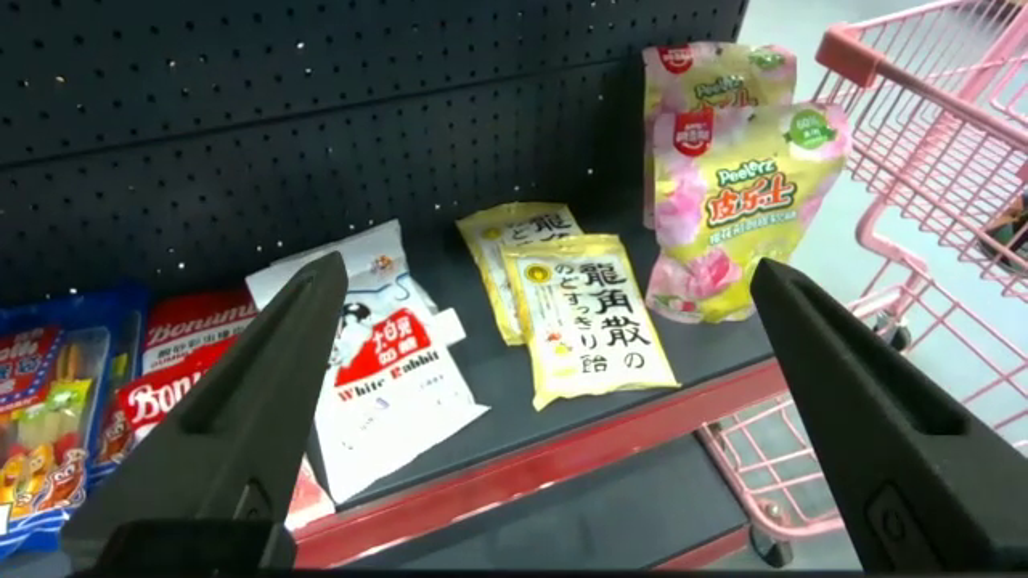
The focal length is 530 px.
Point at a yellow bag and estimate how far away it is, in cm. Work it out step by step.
Pixel: (587, 326)
Endpoints: (523, 330), (644, 305)
Size in the image = sqrt((644 - 523)**2 + (330 - 305)**2) = 124 px
Physical size ~ 12.2 cm
Depth = focal length * physical size / size in the image = 530 * 12.2 / 124 = 52.1 cm
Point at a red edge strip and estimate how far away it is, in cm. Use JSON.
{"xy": [420, 511], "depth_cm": 41.7}
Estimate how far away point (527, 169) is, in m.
0.594
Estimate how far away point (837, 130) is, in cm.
43.9
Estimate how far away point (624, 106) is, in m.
0.581
